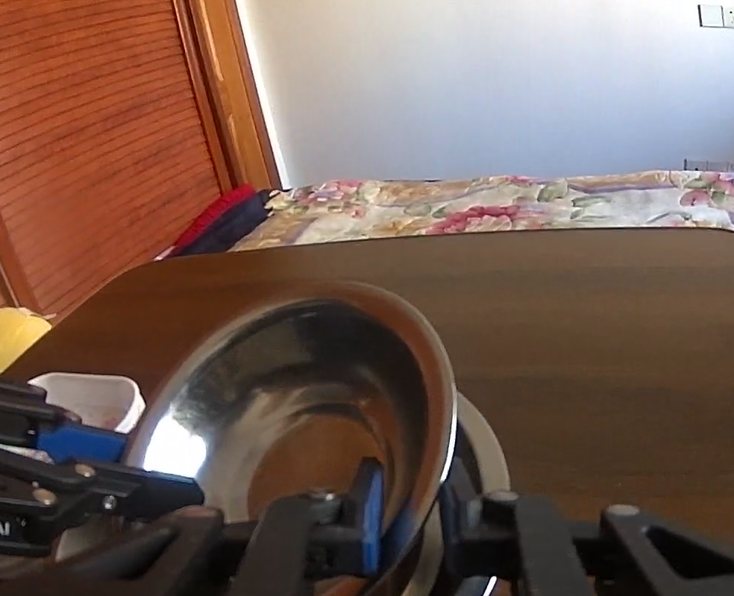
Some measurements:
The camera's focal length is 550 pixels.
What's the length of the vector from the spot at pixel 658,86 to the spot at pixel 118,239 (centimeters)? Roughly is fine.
My estimate is 179 cm.
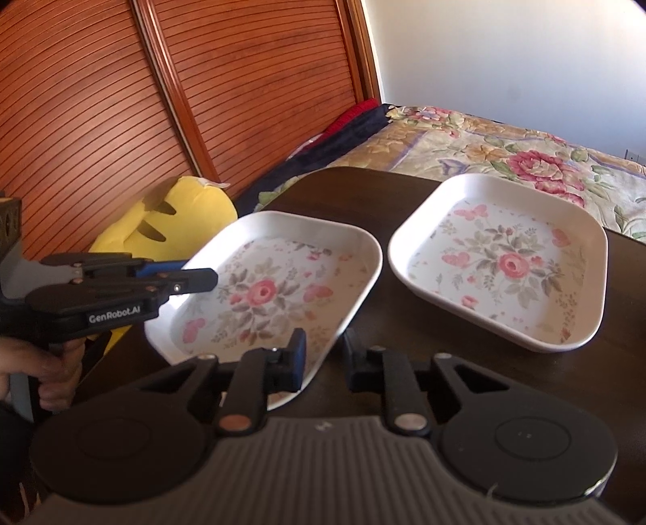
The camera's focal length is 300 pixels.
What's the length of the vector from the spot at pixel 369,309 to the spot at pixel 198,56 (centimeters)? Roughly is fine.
My estimate is 72 cm.
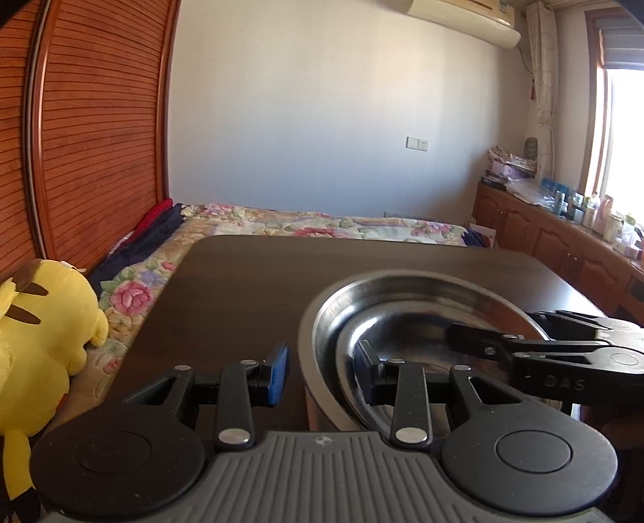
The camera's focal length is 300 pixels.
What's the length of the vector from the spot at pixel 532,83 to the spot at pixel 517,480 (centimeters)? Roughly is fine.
My estimate is 283 cm.
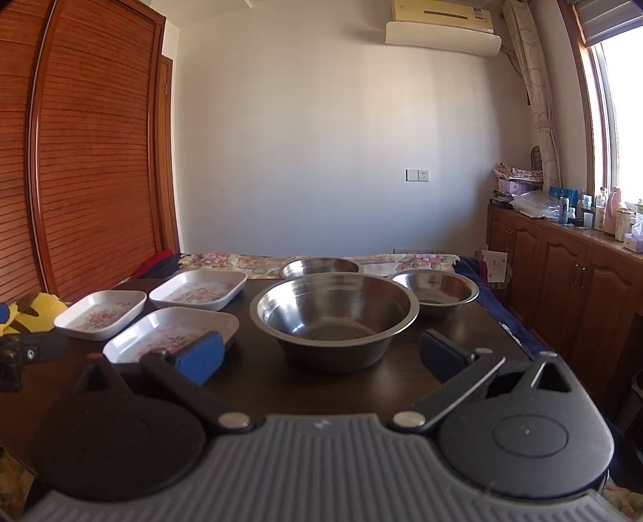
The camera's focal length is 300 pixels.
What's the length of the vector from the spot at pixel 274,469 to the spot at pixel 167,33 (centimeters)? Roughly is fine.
My estimate is 283 cm.
